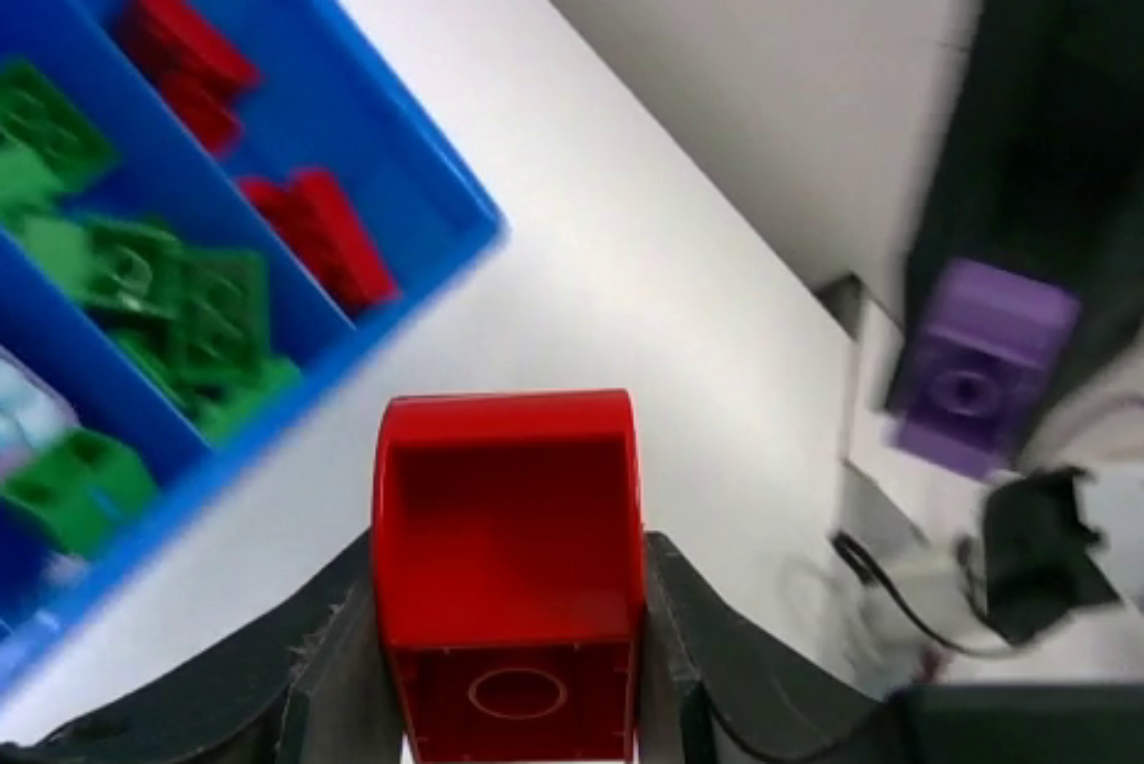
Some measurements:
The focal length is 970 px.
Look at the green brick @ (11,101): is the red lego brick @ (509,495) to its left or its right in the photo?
Right.

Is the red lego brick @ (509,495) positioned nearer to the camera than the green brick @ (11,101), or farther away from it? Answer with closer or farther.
Closer.

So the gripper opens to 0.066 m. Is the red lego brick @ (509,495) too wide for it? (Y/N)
N.

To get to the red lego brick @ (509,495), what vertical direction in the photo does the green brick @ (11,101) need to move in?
Down.

